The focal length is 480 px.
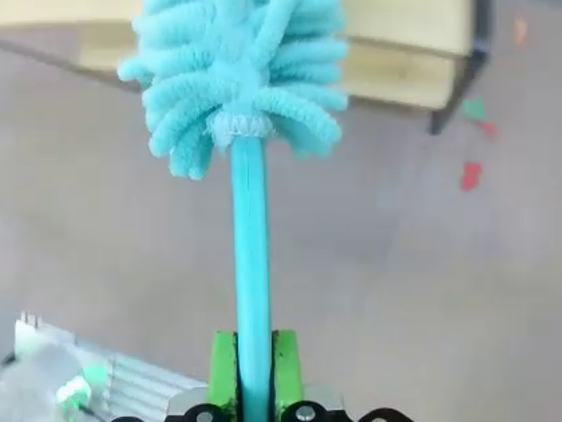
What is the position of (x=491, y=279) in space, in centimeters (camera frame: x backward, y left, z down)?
(-56.6, -26.7, 8.4)

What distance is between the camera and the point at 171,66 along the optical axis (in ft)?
0.404

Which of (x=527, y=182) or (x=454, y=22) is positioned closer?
(x=454, y=22)

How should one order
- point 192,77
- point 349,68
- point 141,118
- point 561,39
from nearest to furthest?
point 192,77 < point 349,68 < point 561,39 < point 141,118

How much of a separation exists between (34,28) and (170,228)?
38.5 cm

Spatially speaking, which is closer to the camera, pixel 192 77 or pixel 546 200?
pixel 192 77

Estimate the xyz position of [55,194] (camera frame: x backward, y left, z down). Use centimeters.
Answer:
(-69.9, 35.2, -2.6)

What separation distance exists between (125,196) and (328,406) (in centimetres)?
61.4

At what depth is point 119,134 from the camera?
667 millimetres

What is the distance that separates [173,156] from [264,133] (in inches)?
1.10

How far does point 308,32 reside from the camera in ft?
0.429

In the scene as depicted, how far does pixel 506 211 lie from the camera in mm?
558

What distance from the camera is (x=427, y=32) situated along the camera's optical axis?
0.246m

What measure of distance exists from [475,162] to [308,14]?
49.4 cm

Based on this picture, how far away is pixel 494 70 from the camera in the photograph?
550 mm

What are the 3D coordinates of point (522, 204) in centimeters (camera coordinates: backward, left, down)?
(-55.3, -30.3, -0.9)

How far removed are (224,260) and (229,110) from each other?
53.2 centimetres

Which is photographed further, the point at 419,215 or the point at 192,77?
the point at 419,215

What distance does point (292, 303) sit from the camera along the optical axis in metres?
0.625

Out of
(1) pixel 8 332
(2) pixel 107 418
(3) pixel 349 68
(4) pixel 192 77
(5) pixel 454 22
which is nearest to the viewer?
(4) pixel 192 77

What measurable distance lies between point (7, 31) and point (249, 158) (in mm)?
307

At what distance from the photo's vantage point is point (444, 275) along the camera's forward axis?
580 millimetres

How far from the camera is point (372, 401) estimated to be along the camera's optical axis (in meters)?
0.608
